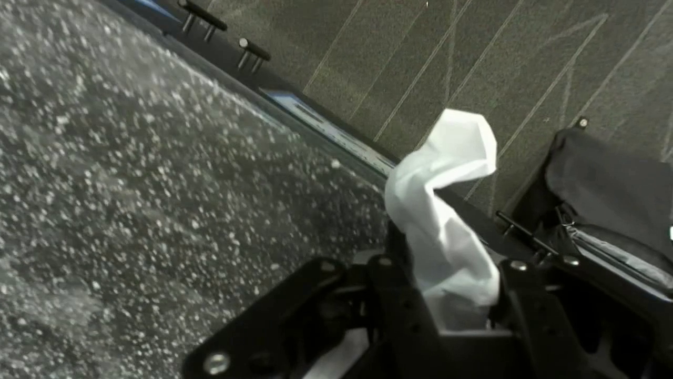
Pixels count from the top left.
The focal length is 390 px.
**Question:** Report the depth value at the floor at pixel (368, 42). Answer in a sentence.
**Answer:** Measured from the camera, the floor at pixel (368, 42) is 99.7cm away.

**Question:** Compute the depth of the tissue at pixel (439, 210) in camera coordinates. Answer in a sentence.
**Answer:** Seen from the camera, the tissue at pixel (439, 210) lies at a depth of 13.3cm.

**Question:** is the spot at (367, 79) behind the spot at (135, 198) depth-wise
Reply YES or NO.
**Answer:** YES

